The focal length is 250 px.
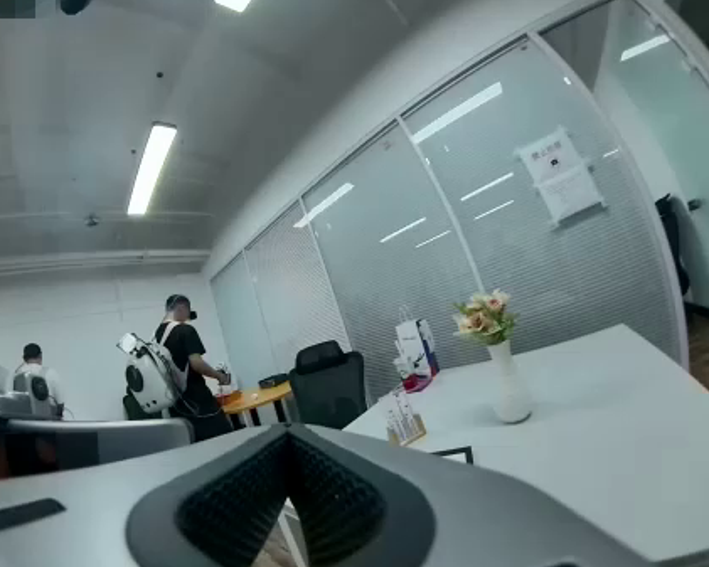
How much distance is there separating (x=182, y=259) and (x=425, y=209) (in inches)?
135.99

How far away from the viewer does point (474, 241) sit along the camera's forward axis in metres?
1.606

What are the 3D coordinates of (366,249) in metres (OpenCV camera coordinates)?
(0.097, -0.268, 2.061)

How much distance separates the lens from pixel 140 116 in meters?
1.802

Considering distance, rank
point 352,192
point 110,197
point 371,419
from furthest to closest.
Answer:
1. point 110,197
2. point 352,192
3. point 371,419

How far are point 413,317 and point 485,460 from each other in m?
1.419

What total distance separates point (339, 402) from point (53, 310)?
3.792 meters

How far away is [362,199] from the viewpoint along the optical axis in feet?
6.707

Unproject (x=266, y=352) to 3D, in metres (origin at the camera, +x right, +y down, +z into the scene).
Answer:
(-1.053, 0.849, 2.906)

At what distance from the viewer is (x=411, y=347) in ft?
4.064

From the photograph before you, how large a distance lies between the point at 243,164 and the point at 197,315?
235.1 cm

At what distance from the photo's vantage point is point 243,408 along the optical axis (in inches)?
64.47

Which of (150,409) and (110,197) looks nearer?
(150,409)

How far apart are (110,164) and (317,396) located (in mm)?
3430

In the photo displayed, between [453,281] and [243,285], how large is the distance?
2.528 meters

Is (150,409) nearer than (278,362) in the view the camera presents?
Yes

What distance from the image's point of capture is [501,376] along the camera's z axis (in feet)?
1.947

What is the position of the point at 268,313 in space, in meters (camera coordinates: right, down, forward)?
(-0.993, 0.351, 2.833)

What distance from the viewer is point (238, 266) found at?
10.349ft

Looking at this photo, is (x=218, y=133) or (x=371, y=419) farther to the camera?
(x=218, y=133)

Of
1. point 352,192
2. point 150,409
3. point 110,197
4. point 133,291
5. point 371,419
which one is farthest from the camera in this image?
point 133,291

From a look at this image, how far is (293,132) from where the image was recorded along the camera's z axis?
2433 mm

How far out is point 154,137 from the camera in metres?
1.482
